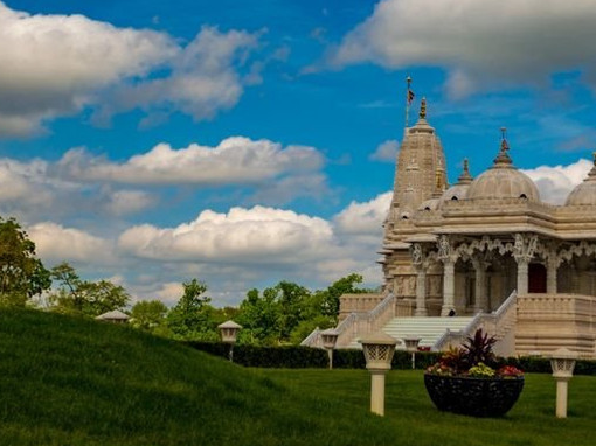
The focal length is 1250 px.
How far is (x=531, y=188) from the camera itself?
2199 inches

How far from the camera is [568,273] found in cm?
5939

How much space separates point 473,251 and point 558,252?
12.5ft

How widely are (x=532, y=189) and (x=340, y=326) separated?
10600mm

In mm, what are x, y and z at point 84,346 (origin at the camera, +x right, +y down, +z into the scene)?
(-3262, 1890, 19234)

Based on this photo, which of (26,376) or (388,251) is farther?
(388,251)

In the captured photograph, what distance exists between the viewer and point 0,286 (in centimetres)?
5906

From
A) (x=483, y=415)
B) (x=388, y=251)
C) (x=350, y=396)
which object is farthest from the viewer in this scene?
(x=388, y=251)

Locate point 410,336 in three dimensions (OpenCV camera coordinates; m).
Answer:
(4.13, 4.17, 45.54)

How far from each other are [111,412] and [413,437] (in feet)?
13.6

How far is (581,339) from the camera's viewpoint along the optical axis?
50.0 meters

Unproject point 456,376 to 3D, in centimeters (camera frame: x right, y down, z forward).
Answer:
(293, 285, 2303)

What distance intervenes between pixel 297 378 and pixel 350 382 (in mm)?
1484

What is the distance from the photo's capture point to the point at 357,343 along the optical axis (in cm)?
5240

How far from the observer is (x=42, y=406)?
1622 centimetres

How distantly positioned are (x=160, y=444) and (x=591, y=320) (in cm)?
3808

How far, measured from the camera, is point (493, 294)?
198 feet

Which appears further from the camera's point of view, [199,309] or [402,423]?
[199,309]

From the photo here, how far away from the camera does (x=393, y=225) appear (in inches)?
2574

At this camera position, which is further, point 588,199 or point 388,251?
point 388,251

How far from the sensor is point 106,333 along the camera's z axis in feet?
66.3

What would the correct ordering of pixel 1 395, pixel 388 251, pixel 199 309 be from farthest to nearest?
pixel 199 309 > pixel 388 251 > pixel 1 395

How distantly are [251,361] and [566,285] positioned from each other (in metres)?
26.5
